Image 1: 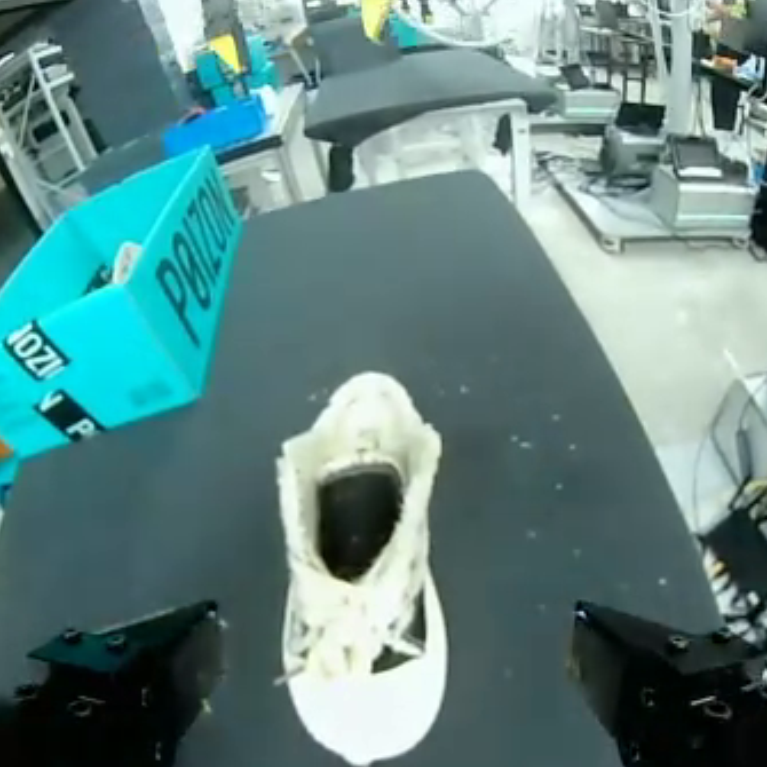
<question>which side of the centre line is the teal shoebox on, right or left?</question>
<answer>left</answer>
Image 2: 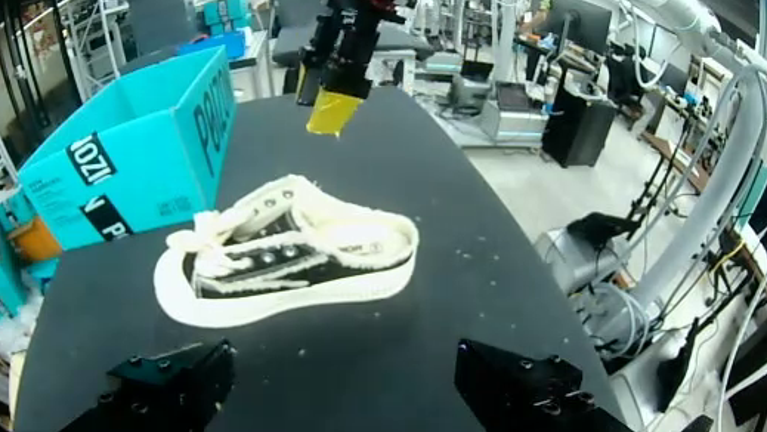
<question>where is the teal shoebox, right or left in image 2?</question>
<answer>left</answer>
